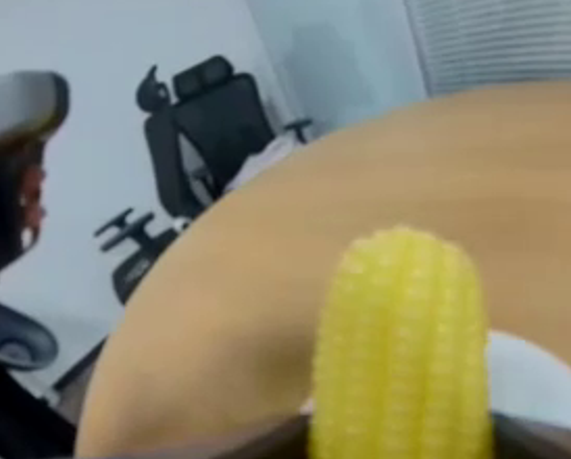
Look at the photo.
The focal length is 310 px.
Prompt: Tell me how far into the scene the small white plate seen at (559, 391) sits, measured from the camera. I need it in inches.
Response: 3.4 in

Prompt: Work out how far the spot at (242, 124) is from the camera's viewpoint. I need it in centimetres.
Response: 184.9 cm

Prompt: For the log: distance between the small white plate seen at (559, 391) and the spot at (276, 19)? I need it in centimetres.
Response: 183.6 cm

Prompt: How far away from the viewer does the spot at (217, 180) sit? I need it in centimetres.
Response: 187.1 cm

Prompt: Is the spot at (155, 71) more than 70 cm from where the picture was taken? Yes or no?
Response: Yes

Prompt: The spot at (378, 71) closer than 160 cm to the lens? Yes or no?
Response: Yes

